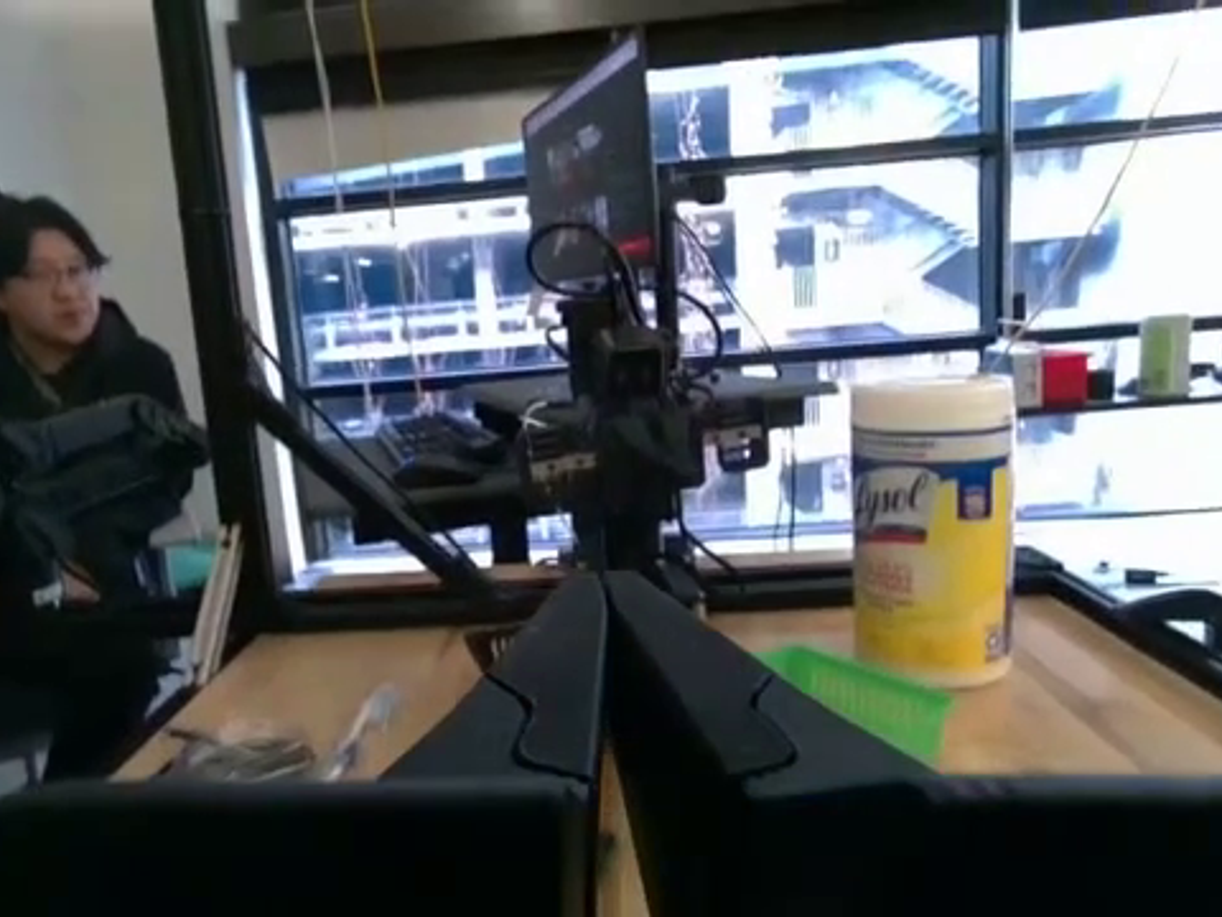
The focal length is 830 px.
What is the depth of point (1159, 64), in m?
3.218
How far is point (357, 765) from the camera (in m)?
0.532
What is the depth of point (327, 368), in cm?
363.5
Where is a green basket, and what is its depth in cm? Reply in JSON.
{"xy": [899, 709], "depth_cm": 45.8}
